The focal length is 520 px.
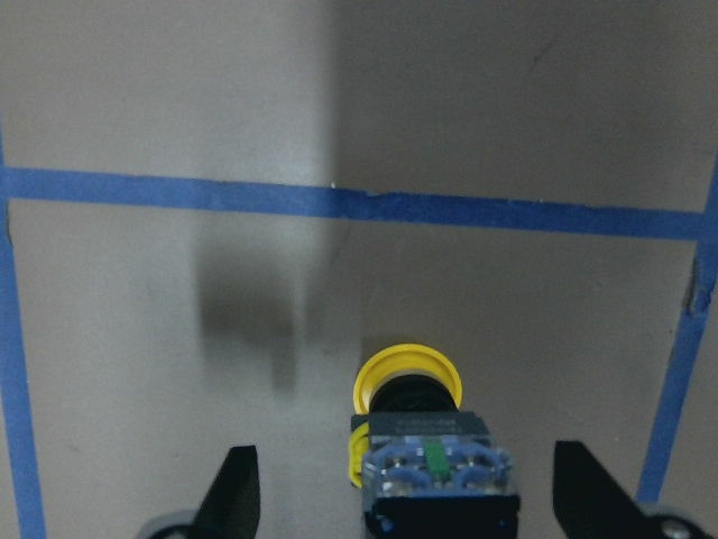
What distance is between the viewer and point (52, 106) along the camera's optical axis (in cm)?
16.2

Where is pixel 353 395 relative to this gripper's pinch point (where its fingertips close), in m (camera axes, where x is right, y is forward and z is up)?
(-0.016, 0.033, 0.011)

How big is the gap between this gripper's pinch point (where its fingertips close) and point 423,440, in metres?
0.023

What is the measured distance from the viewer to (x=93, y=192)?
170 millimetres

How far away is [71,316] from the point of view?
0.181 metres

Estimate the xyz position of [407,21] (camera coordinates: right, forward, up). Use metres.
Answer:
(0.014, 0.160, 0.076)

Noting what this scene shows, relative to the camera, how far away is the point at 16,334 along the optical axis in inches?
7.15

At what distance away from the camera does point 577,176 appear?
0.574 ft

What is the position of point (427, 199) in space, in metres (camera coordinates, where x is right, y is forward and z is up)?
(0.022, 0.176, 0.023)

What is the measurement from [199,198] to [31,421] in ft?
0.350

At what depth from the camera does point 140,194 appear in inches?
6.72

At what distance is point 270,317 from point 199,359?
31 mm

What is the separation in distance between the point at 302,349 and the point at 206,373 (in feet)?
0.118

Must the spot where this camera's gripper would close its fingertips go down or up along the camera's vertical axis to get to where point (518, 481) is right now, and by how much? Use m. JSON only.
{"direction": "down", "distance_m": 0.027}

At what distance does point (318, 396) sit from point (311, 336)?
0.024m

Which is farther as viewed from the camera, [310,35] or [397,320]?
[397,320]

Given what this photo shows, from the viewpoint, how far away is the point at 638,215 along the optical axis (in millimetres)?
180

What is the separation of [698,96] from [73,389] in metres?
0.238

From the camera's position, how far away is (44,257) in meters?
0.175

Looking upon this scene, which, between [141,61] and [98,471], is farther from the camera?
[98,471]

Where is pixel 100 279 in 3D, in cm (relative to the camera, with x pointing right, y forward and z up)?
(-9.0, 17.8, -0.4)

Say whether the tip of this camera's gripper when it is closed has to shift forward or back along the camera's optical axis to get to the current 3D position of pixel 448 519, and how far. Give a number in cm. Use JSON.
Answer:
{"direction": "back", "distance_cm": 3.5}

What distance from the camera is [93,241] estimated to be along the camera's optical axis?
174 millimetres

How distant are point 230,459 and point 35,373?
9.7cm
